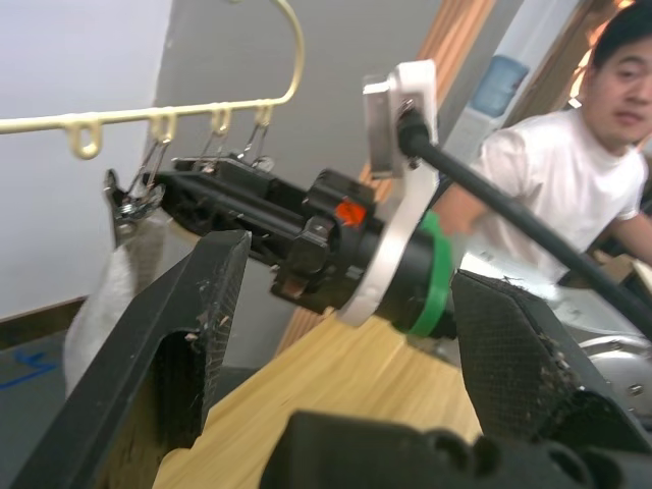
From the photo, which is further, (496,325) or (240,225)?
(240,225)

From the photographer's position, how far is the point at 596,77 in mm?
822

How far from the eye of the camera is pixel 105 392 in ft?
0.195

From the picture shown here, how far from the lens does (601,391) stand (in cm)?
6.2

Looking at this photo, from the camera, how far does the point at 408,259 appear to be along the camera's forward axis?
168 mm

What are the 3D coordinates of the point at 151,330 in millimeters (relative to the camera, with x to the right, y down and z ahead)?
(-28, 14, 63)

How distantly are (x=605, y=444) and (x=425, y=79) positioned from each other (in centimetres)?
11.1

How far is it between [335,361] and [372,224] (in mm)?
329

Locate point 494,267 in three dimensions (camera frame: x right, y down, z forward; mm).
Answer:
(76, 11, 179)

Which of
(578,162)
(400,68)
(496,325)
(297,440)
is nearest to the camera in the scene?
(297,440)

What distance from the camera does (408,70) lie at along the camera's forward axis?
0.133 m

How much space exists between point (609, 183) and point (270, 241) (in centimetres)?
97.0

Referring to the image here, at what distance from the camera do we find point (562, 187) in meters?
0.865

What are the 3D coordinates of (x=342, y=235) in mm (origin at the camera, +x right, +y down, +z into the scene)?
(7, -3, 157)

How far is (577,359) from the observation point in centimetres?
6.7

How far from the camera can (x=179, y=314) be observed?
2.58 inches

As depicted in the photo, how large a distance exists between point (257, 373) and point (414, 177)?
0.334m

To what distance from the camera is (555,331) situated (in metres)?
0.073

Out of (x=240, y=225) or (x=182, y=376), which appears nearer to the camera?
(x=182, y=376)

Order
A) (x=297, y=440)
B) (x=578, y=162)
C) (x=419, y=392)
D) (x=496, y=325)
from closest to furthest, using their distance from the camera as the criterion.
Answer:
(x=297, y=440) → (x=496, y=325) → (x=419, y=392) → (x=578, y=162)

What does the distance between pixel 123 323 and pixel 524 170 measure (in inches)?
36.29
